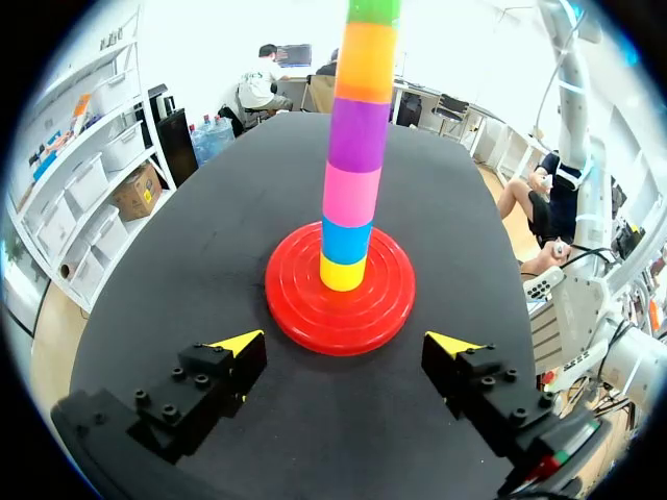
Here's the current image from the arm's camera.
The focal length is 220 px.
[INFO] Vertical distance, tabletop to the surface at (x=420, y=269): 0.0 centimetres
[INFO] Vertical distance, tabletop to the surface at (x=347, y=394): 0.0 centimetres
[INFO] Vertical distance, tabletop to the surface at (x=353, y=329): 2.1 centimetres
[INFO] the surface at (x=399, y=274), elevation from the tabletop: 2.2 centimetres
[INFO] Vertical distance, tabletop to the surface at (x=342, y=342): 2.0 centimetres
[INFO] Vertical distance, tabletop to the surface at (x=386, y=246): 2.4 centimetres
